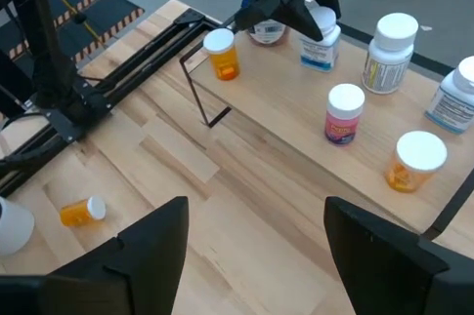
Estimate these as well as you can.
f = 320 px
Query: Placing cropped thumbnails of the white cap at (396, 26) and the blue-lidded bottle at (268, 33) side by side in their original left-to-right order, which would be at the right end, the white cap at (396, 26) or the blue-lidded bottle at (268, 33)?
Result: The white cap
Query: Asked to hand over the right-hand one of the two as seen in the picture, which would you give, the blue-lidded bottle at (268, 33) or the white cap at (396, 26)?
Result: The white cap
